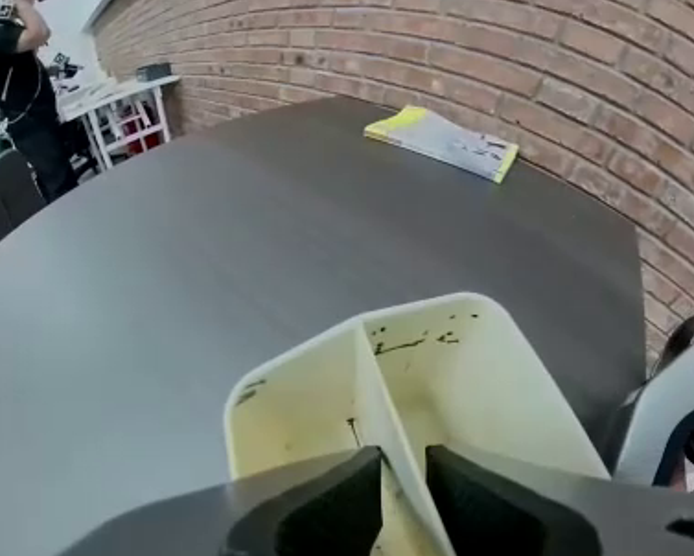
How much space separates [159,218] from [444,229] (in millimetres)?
347

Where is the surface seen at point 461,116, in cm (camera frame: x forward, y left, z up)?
(56.2, -24.5, 37.5)

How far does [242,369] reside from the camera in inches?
7.70

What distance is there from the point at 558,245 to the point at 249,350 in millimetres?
379

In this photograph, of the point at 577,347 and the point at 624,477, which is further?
the point at 577,347

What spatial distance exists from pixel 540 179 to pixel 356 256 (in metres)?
0.429

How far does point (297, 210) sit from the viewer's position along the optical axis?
0.330 meters

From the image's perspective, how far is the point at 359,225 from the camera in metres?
0.312

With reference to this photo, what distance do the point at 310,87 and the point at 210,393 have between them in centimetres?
93.0

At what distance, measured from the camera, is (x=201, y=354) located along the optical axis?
0.666 feet

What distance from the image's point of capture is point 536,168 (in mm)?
485

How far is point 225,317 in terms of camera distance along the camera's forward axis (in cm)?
22.6

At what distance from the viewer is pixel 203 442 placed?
0.159 m

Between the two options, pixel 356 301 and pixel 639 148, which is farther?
pixel 639 148

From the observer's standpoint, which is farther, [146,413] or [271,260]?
[271,260]

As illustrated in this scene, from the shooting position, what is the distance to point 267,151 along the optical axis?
44.7 centimetres

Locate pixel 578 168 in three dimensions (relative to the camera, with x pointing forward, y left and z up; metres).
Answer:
(0.432, -0.454, 0.239)

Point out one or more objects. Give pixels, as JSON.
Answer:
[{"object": "box", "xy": [479, 380]}]
